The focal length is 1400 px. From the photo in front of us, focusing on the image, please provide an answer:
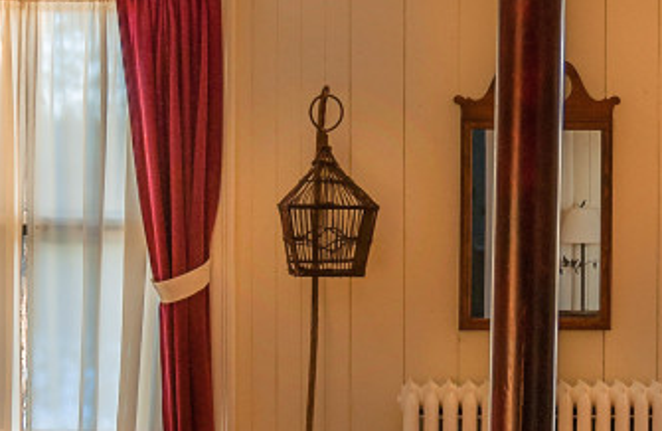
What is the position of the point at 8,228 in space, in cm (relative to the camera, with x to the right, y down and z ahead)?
(-107, 4, 483)

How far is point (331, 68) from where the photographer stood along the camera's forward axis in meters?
4.77

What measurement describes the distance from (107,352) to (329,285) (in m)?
0.78

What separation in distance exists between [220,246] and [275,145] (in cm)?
39

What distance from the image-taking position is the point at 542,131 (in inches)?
61.5

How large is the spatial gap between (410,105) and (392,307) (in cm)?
69

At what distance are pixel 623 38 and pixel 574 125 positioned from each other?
1.14ft

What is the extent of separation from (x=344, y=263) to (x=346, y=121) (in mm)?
511

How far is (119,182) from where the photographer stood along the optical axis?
4.82 meters

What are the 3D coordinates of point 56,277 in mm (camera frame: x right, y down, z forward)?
(-915, 207, 4830)

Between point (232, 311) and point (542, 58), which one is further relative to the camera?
point (232, 311)

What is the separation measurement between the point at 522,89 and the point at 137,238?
3363 mm

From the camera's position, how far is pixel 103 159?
4798mm

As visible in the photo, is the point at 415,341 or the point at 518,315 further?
the point at 415,341

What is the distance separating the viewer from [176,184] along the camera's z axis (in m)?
4.65

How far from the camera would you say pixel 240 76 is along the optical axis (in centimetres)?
477

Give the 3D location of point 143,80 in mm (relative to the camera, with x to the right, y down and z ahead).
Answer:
(-612, -446, 4677)

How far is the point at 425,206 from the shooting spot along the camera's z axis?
187 inches

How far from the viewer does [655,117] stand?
15.4ft

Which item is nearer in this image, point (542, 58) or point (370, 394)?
point (542, 58)

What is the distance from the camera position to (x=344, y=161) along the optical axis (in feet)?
15.6
